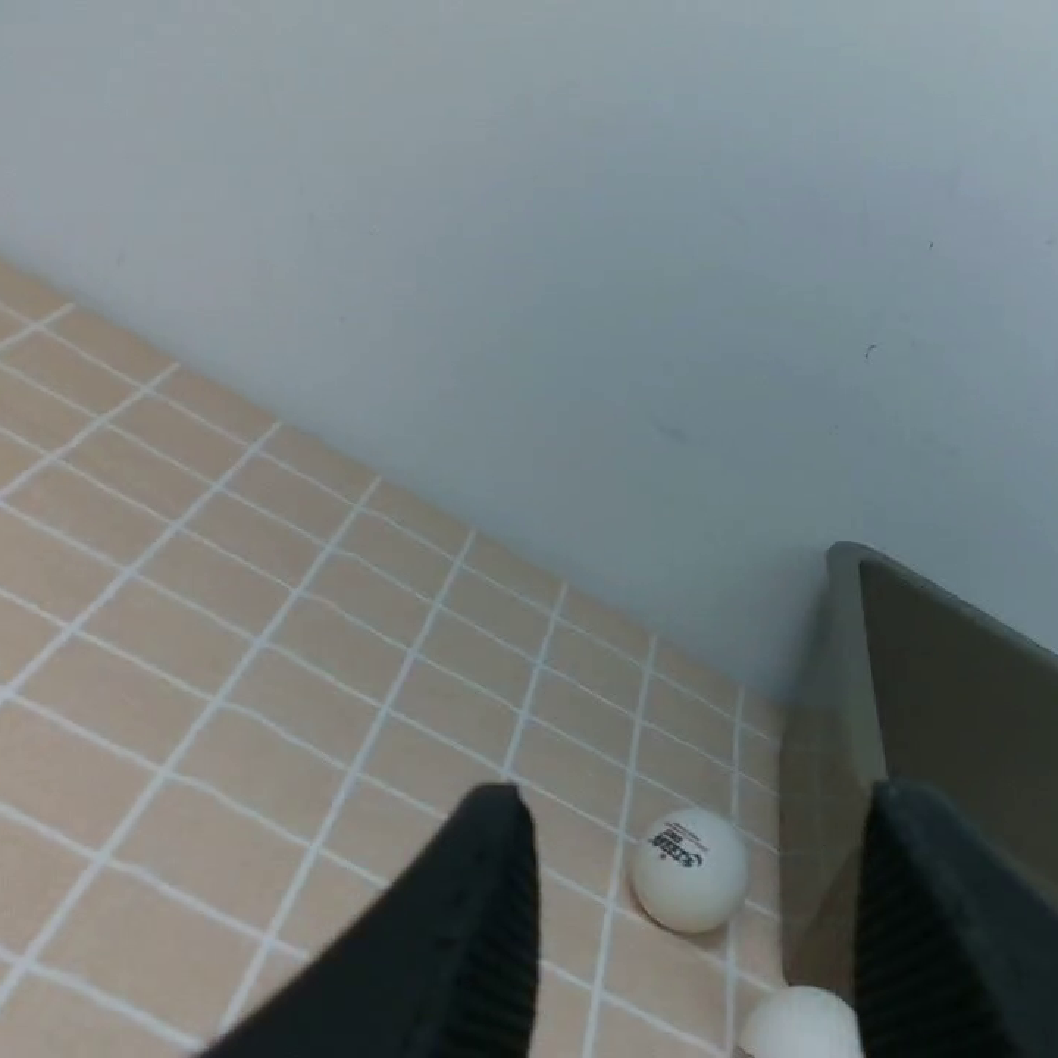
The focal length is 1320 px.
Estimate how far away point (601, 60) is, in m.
0.521
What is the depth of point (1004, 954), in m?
0.086
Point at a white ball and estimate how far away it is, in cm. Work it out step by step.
Position in the image: (691, 876)
Edges: (649, 913), (733, 829)
Apparent span = √((733 − 649)² + (913 − 829)²) = 119 px
Physical span ≈ 3.9 cm
Depth = focal length × physical span ÷ apparent span = 1320 × 3.9 ÷ 119 = 43.3 cm
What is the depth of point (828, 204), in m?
0.535
